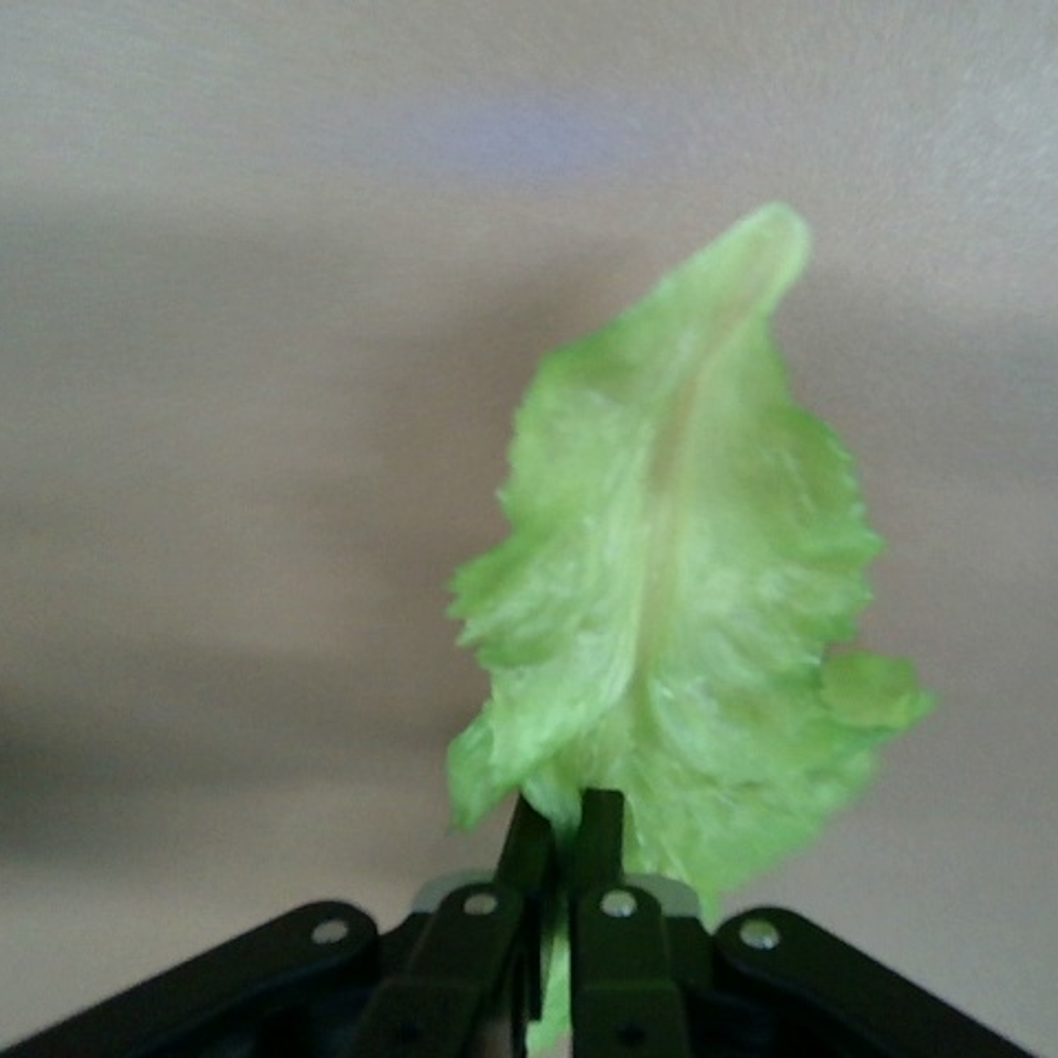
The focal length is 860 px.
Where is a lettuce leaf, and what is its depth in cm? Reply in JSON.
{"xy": [682, 640], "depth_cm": 15.6}
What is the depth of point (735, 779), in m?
0.166
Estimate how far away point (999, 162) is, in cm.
15.9
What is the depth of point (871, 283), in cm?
16.6
